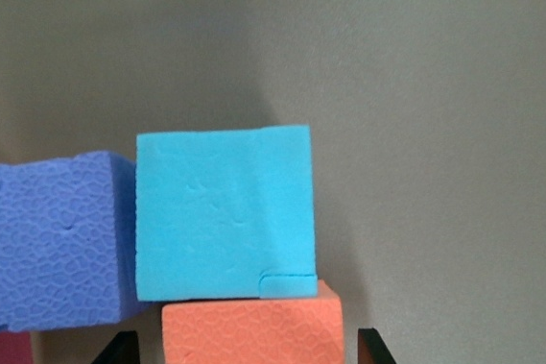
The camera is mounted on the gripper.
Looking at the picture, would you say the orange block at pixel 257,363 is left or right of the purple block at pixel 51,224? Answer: right
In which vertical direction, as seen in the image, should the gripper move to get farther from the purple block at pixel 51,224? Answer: down
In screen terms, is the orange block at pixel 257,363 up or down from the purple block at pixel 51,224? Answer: down
